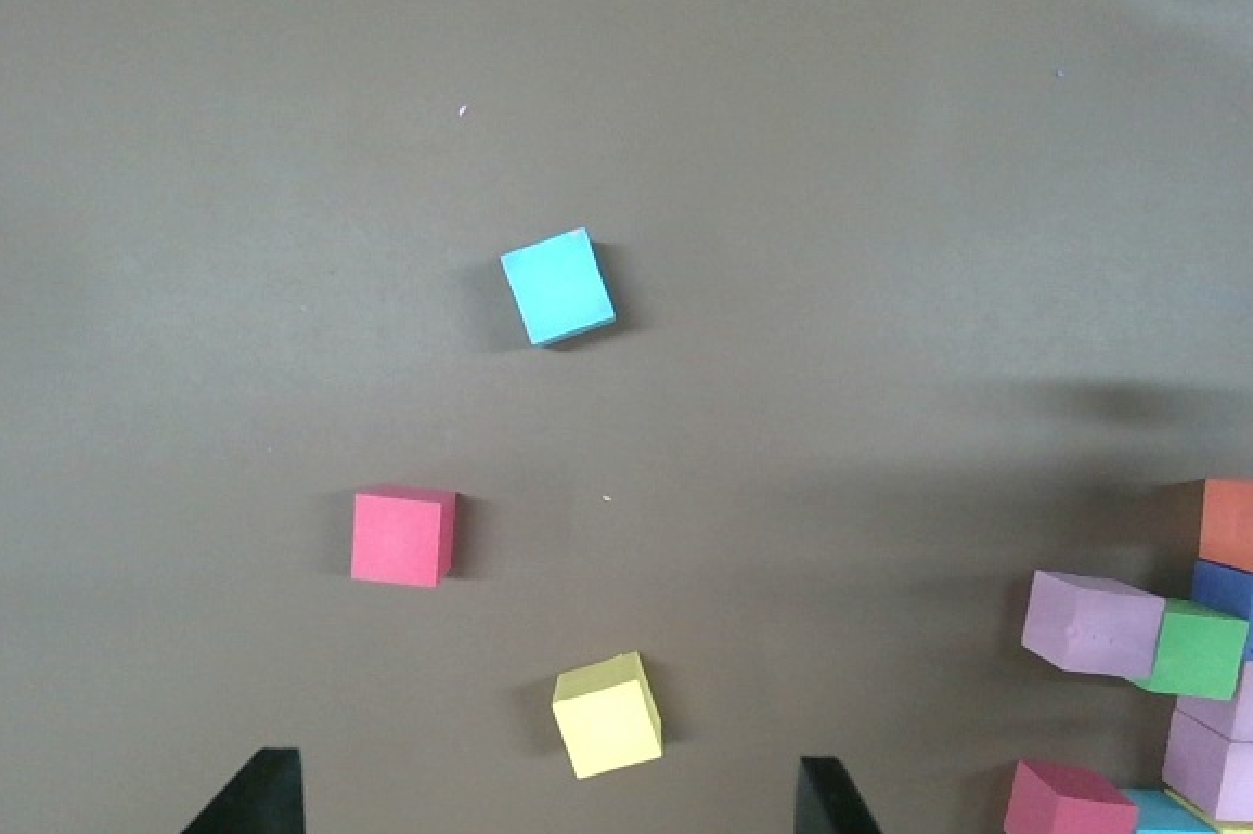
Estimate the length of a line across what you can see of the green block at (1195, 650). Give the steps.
Physical span ≈ 6.2 cm
Edge pixels: (1180, 694), (1209, 610)
Span in pixels = √((1209 - 1180)² + (694 - 610)²) = 89 px
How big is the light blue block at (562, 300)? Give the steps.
Physical span ≈ 6.4 cm
Edge pixels: (542, 241), (575, 335)
Span in pixels = √((575 - 542)² + (335 - 241)²) = 100 px
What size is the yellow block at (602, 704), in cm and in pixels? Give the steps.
Physical span ≈ 7.5 cm
Edge pixels: (590, 666), (623, 765)
Span in pixels = √((623 - 590)² + (765 - 666)²) = 104 px
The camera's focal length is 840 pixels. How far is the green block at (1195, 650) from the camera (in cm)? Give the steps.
Depth = focal length × physical span / span in pixels = 840 × 6.2 / 89 = 58.5 cm
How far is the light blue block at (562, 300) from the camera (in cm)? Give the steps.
Depth = focal length × physical span / span in pixels = 840 × 6.4 / 100 = 53.8 cm
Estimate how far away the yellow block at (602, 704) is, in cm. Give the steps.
Depth = focal length × physical span / span in pixels = 840 × 7.5 / 104 = 60.6 cm
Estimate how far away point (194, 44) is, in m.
0.584
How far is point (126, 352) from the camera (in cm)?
61.1
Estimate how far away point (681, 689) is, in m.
0.646
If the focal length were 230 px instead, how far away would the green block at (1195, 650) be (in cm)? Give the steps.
Depth = focal length × physical span / span in pixels = 230 × 6.2 / 89 = 16.0 cm
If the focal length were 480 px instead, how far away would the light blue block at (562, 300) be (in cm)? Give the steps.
Depth = focal length × physical span / span in pixels = 480 × 6.4 / 100 = 30.7 cm
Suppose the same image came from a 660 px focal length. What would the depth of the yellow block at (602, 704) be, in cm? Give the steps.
Depth = focal length × physical span / span in pixels = 660 × 7.5 / 104 = 47.6 cm
